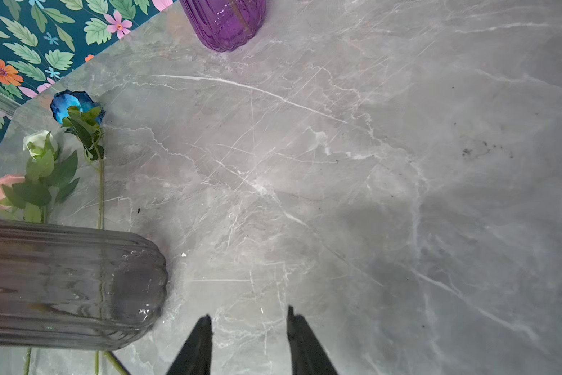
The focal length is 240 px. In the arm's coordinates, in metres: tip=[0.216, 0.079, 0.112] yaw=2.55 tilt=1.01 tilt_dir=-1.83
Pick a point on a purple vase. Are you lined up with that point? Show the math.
Purple vase: pixel (224, 6)
Where the gripper would land if it went straight down: (313, 321)
Offset right in the picture: about -0.056 m
Offset up in the picture: about 0.330 m
Picture right, in the arm's axes = (cos(yaw), sin(yaw)) = (cos(2.55), sin(2.55)) = (-0.830, 0.558)
Picture up, in the arm's axes = (-sin(yaw), cos(yaw)) = (-0.558, -0.830)
Move = offset right * picture right + offset up * picture up = -0.056 * (-0.830, 0.558) + 0.330 * (-0.558, -0.830) = (-0.138, -0.305) m
Target = tip + move = (0.216, 0.079) + (-0.138, -0.305) = (0.078, -0.226) m
Distance to move = sqrt((-0.138)^2 + (-0.305)^2) = 0.335 m
Lined up (within 0.02 m)? 0.335 >= 0.02, so no
